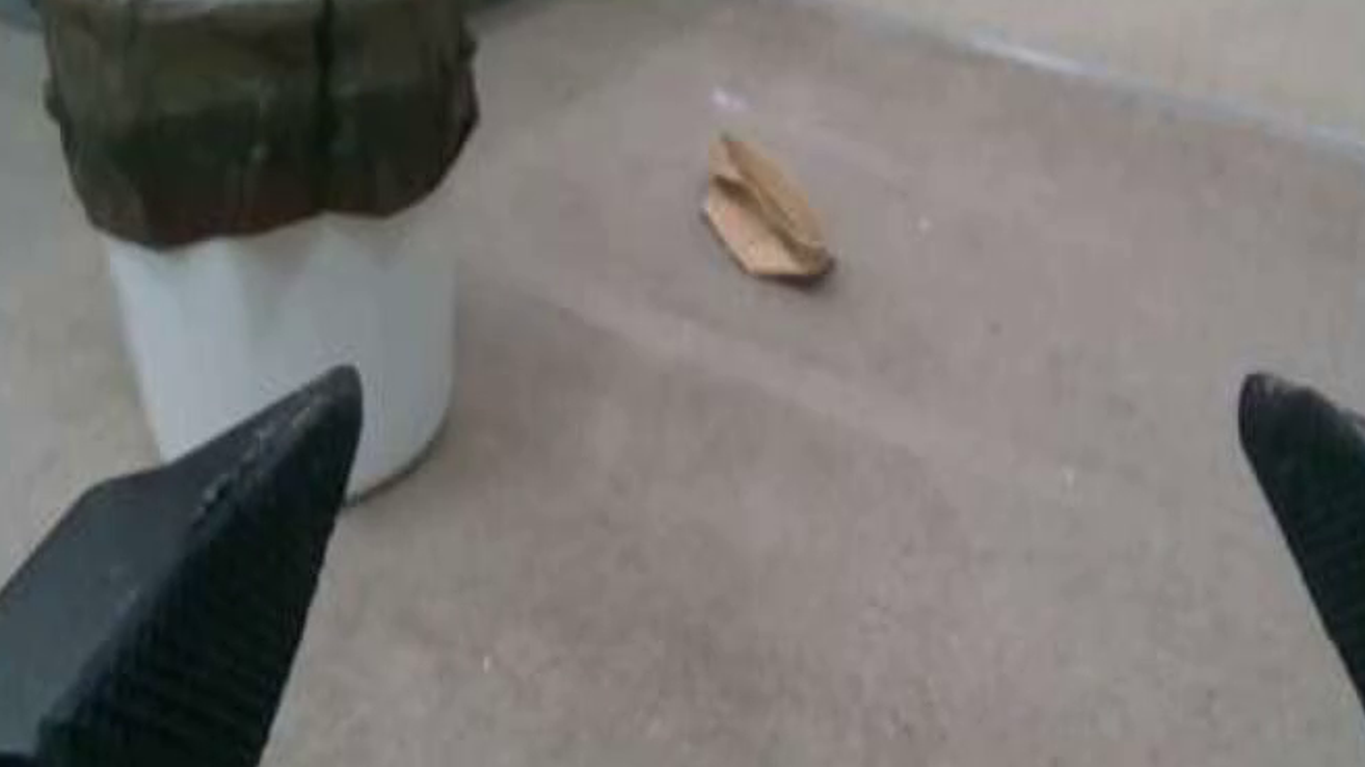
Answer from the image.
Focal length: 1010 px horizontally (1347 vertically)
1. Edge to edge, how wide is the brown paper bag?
0.088m
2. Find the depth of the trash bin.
0.544m
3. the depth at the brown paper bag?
0.994m
